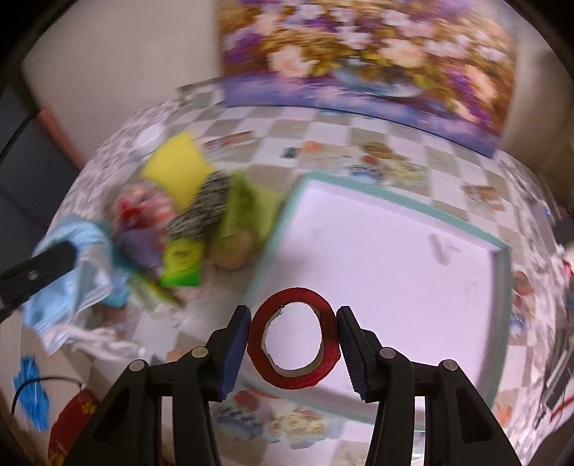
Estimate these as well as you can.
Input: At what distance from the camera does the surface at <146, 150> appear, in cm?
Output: 22 centimetres.
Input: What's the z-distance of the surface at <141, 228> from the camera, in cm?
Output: 21 centimetres.
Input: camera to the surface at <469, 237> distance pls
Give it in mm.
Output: 215 millimetres.
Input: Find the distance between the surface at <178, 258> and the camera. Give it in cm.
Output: 22 centimetres.
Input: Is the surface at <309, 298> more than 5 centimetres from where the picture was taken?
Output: Yes.
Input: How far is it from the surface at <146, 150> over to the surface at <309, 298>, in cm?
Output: 27 centimetres.
